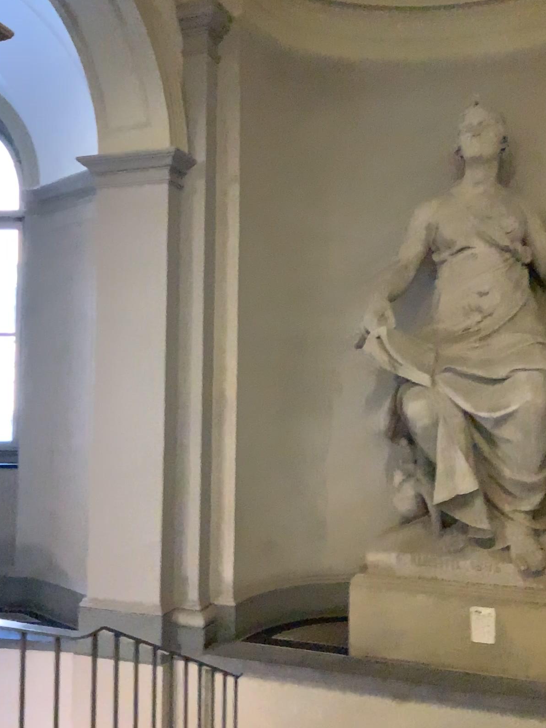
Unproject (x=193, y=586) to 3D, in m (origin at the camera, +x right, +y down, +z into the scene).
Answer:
(-0.52, 1.46, 4.84)

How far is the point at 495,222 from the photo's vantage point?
4906 millimetres

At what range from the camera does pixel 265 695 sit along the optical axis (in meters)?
4.48

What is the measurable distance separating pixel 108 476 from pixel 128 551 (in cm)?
51

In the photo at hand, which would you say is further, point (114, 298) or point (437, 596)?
point (114, 298)

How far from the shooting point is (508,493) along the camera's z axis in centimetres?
436

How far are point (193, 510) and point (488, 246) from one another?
2642mm

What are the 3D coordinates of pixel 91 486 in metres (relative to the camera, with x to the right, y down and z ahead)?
(-1.21, 0.81, 4.89)

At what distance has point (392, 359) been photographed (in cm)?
452

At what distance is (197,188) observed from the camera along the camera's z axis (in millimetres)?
4959

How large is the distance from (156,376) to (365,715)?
2414mm

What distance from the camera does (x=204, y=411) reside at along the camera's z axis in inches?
195

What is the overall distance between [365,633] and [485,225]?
279 cm

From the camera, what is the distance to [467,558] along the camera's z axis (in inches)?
176

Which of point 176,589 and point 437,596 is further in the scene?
point 176,589

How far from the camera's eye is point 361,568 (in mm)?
4713

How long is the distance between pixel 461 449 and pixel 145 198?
2.60m

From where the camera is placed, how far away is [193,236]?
16.2 feet

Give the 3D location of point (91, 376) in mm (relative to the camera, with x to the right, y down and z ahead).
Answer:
(-1237, 86, 4996)

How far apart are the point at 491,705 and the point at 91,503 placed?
2.73m
